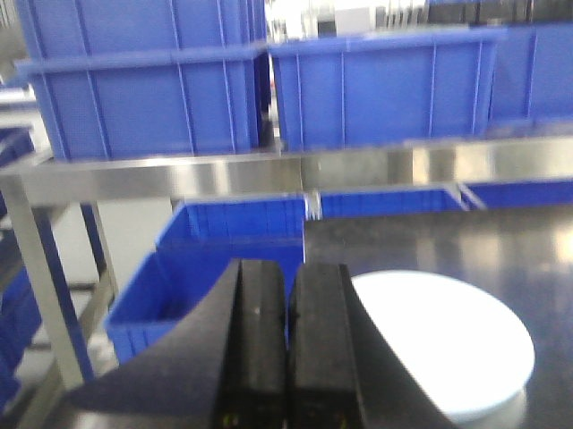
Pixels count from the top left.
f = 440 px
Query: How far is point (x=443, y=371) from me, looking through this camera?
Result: Approx. 369 mm.
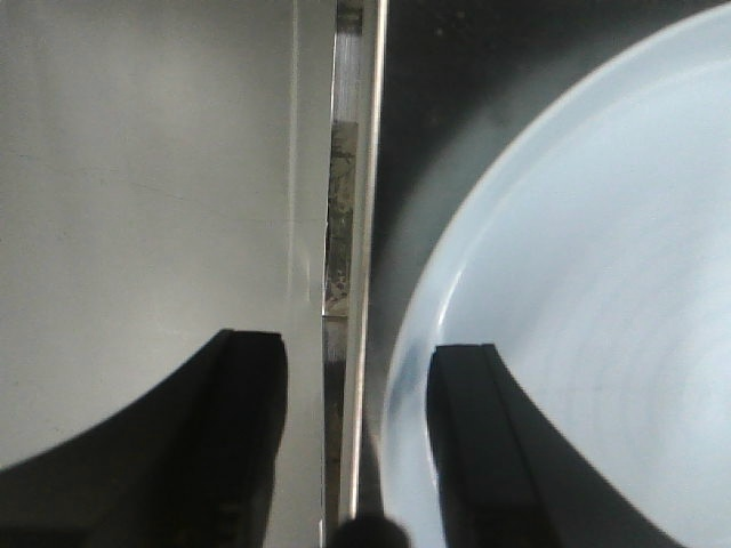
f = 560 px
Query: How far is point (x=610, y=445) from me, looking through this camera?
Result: Approx. 143 mm.
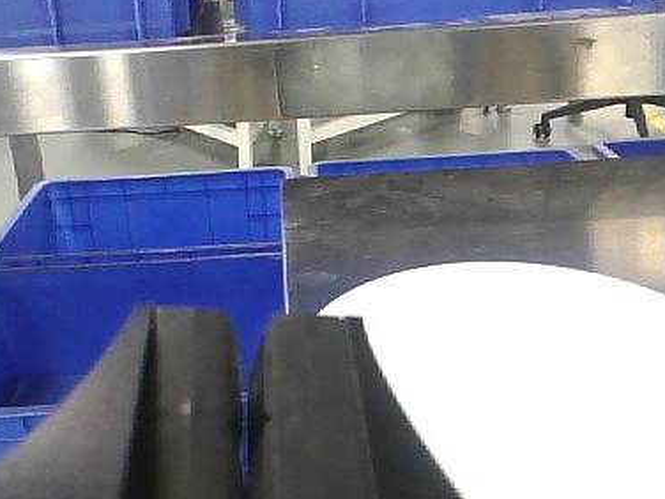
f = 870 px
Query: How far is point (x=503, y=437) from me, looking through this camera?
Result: Approx. 366 mm.
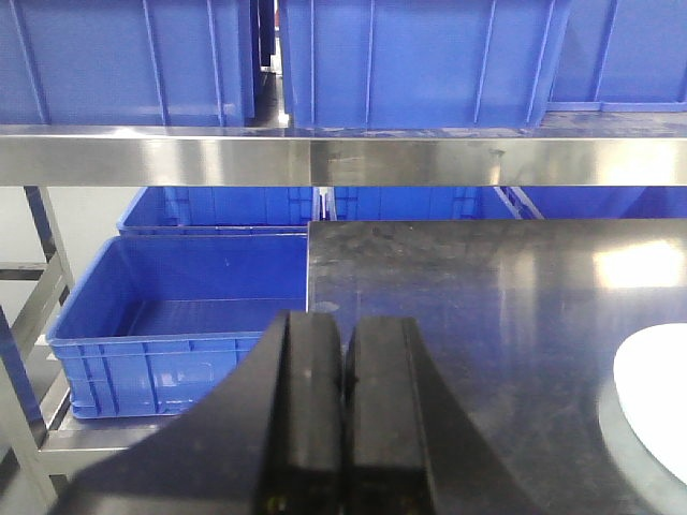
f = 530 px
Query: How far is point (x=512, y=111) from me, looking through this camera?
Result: Approx. 642 mm.
